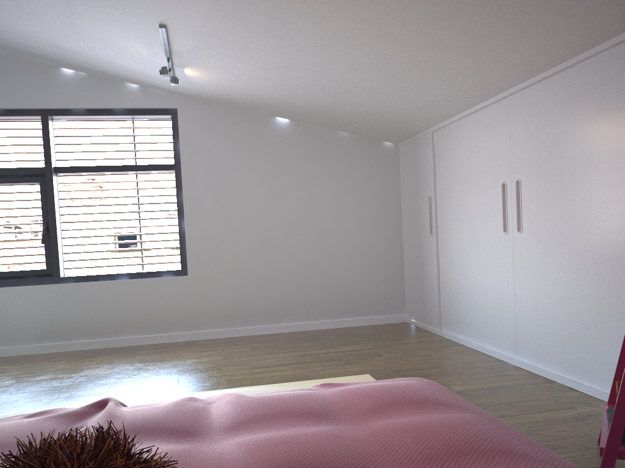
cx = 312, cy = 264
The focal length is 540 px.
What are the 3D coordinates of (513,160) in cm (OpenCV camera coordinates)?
(128, -66, 344)

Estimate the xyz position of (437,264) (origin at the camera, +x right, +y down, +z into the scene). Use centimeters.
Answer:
(107, 1, 462)

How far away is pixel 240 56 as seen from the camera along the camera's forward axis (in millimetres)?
3629

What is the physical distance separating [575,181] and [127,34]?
9.63 ft

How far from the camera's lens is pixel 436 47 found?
2.96 meters

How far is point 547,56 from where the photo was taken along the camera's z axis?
2.84 meters

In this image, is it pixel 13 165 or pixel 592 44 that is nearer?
pixel 592 44

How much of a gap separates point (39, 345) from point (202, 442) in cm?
409

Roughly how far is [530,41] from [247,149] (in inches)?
113

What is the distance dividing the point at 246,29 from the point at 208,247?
89.1 inches

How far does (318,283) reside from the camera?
17.1 feet

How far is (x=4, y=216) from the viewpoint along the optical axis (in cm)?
479

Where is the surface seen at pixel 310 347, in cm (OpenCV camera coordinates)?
(-1, 68, 442)

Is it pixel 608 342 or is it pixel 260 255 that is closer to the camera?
pixel 608 342

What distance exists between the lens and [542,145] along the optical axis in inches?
124

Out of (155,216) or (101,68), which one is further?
(155,216)

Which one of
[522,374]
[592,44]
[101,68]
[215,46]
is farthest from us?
[101,68]

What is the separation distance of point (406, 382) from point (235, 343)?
3267 millimetres

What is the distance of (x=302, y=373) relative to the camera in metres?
3.57

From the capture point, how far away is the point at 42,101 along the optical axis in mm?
4653

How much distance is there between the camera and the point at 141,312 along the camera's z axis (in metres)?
4.89

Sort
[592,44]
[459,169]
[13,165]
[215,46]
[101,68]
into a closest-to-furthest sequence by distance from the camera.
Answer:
[592,44] → [215,46] → [459,169] → [101,68] → [13,165]

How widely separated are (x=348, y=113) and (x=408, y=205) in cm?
114
